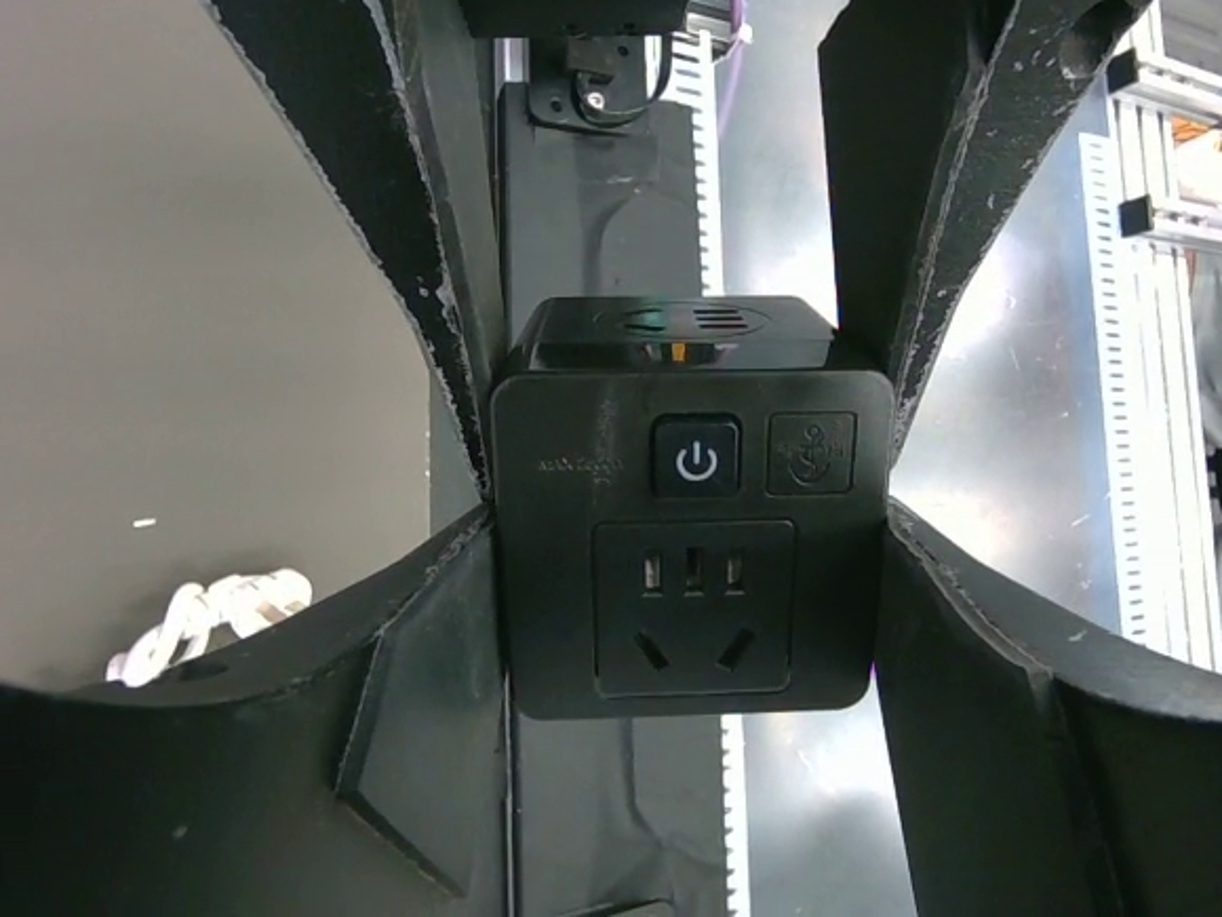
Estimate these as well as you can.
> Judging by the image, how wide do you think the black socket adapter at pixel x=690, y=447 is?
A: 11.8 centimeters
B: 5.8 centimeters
B: 5.8 centimeters
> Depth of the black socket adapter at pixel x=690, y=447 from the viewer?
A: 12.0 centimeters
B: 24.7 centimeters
A: 12.0 centimeters
